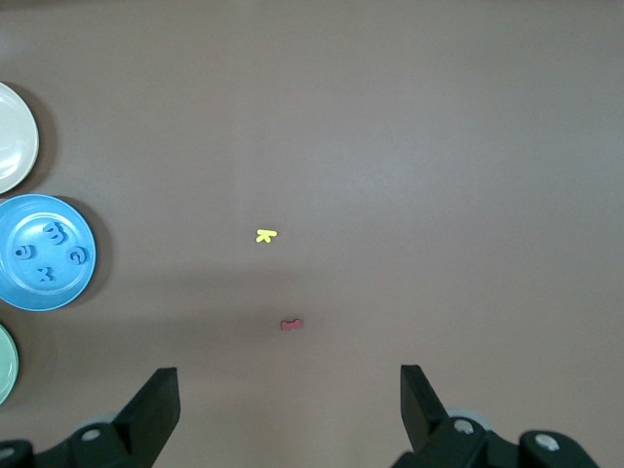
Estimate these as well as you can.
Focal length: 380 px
<question>So how far away from us is pixel column 521, row 137 in this picture, in millimeters? Just the number.</question>
<answer>650</answer>
<question>camera to pixel column 213, row 229 distance pls
[millimeters] Just the number.</question>
<answer>657</answer>
<question>Camera-to-pixel column 442, row 348 range, in millimeters? Just the number.</question>
<answer>673</answer>
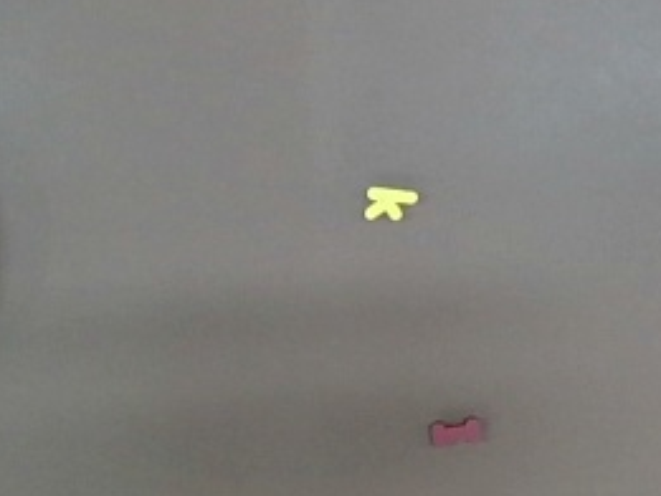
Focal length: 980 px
<question>So how far away from us is pixel column 196, row 408 in this picture, in millimeters? Just the number.</question>
<answer>709</answer>
<question>camera to pixel column 8, row 304 distance pls
[millimeters] Just the number.</question>
<answer>725</answer>
<question>Camera-to-pixel column 307, row 196 range, in millimeters? Just the number.</question>
<answer>678</answer>
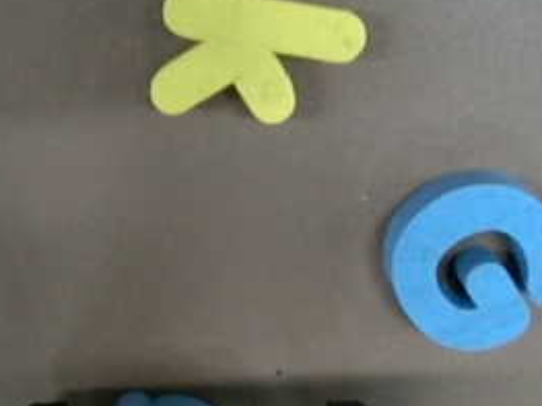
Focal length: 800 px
<question>So how far away from us is pixel column 27, row 291 in this picture, in millimeters? Just the number.</question>
<answer>151</answer>
<question>camera to pixel column 81, row 161 distance pls
[millimeters] Just the number.</question>
<answer>143</answer>
<question>Camera-to-pixel column 367, row 388 range, in millimeters? Just the number.</question>
<answer>160</answer>
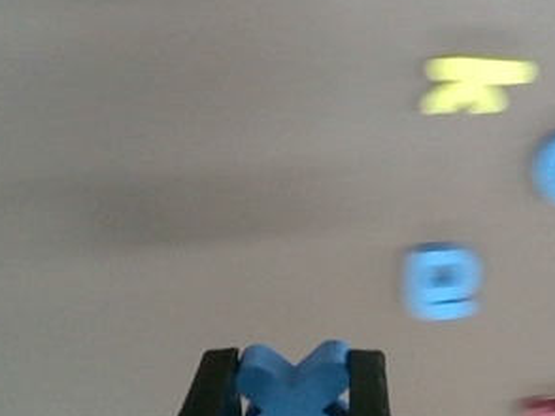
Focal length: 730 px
<question>So how far away from us is pixel column 131, row 95 in this picture, in millimeters? Just the number.</question>
<answer>280</answer>
<question>camera to pixel column 514, row 176 distance pls
[millimeters] Just the number.</question>
<answer>287</answer>
<question>Camera-to-pixel column 85, row 138 range, in millimeters? Just the number.</question>
<answer>289</answer>
